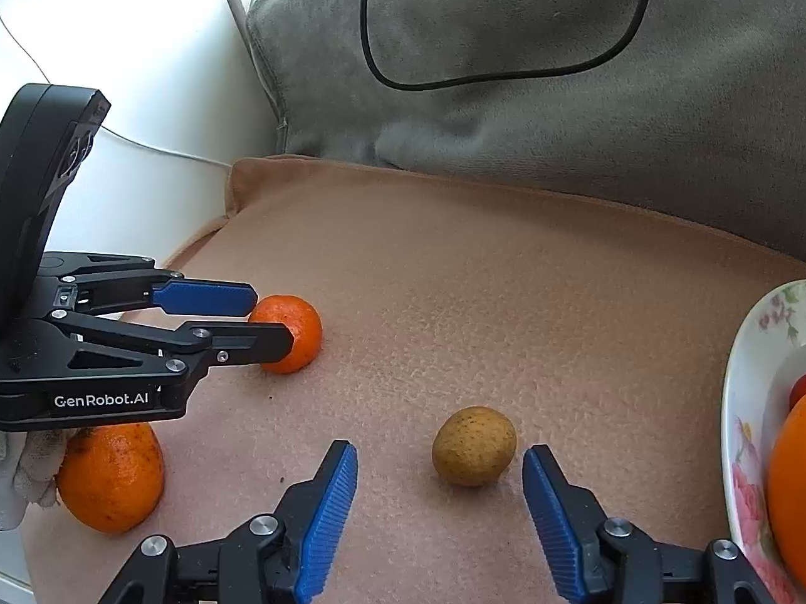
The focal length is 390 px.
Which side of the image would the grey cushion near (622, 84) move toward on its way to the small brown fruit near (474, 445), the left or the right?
left
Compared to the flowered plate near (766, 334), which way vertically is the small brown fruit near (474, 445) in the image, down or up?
down
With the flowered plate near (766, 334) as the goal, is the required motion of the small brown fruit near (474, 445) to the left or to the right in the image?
right
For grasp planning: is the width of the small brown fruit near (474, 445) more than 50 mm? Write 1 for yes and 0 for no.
0
